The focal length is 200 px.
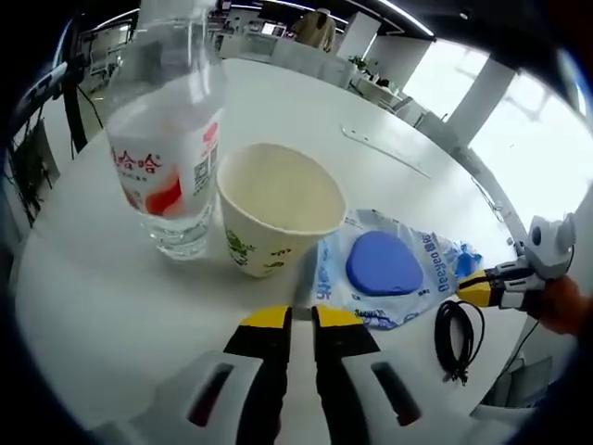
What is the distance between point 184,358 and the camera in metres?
0.092

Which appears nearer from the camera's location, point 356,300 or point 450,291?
point 356,300

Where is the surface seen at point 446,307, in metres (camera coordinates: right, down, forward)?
(0.199, 0.119, 0.197)

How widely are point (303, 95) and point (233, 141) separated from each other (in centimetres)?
35.6

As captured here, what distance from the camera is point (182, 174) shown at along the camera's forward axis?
71 millimetres

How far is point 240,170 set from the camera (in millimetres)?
115

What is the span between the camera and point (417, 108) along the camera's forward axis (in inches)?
117.85

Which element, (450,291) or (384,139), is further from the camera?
(384,139)

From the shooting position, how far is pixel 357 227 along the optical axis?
0.214 metres

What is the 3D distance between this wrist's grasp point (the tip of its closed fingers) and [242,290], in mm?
46

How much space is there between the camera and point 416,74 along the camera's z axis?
9.625 ft

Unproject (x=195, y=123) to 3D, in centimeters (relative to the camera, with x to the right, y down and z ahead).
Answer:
(-4.2, -3.8, 6.2)

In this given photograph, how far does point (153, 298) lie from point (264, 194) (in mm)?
118

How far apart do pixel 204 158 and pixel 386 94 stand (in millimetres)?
3832

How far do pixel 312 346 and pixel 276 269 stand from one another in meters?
0.068

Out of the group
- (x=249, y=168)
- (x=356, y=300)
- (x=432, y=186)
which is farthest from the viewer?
(x=432, y=186)

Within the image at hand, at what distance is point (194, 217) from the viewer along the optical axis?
0.096m

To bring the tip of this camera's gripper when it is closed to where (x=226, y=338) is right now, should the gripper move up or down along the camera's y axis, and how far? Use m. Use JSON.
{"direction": "down", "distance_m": 0.032}

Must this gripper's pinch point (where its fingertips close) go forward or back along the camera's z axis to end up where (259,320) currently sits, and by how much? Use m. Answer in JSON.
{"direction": "back", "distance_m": 0.033}

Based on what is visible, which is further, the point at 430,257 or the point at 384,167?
the point at 384,167

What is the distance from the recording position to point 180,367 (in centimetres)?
8.6

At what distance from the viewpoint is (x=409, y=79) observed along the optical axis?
3.159 m

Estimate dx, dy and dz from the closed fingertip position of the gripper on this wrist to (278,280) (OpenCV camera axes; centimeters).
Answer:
(-1.7, -0.2, 3.0)

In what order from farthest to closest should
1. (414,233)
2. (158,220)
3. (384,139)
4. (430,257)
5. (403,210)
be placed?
(384,139) → (403,210) → (414,233) → (430,257) → (158,220)

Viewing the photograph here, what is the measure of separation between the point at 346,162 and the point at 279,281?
0.233m

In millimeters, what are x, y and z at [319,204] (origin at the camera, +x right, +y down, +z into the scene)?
(11, -11, 123)

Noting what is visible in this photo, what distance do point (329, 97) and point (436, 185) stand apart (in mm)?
444
